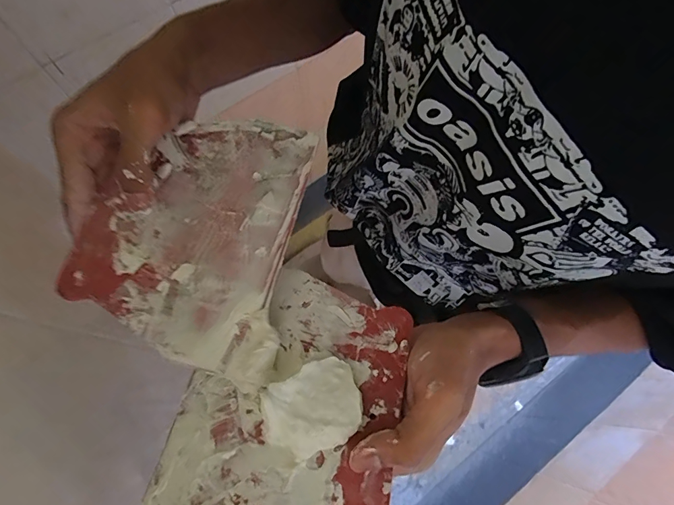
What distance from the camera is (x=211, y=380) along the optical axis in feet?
0.828

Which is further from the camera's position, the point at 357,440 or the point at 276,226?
the point at 276,226

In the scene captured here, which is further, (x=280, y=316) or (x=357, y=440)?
(x=280, y=316)

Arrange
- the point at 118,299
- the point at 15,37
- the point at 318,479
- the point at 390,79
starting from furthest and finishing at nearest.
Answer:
1. the point at 15,37
2. the point at 390,79
3. the point at 118,299
4. the point at 318,479

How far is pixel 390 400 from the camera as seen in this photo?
0.236 m

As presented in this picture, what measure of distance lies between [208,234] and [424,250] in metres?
0.196

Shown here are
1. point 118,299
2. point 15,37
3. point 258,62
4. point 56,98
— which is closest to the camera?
point 118,299

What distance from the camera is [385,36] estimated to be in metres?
0.287

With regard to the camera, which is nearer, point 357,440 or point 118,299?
point 357,440

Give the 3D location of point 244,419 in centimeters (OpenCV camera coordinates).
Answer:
(-5.5, 10.0, 23.9)

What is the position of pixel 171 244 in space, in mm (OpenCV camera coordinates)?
(-109, -6, 264)

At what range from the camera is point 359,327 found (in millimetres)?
261

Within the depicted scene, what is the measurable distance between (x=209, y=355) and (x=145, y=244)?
85mm

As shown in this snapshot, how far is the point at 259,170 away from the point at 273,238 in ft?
0.167

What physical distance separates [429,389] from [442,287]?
232 mm

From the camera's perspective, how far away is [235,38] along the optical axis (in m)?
0.332

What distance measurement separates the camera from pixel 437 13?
0.230 metres

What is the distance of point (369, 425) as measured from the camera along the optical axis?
231 mm

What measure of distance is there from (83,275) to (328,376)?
0.553 ft

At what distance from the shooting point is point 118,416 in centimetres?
33.8

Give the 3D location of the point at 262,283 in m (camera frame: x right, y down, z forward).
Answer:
(-0.048, 0.020, 0.260)

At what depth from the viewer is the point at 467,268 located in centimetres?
35.7

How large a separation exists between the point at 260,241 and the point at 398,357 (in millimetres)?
117
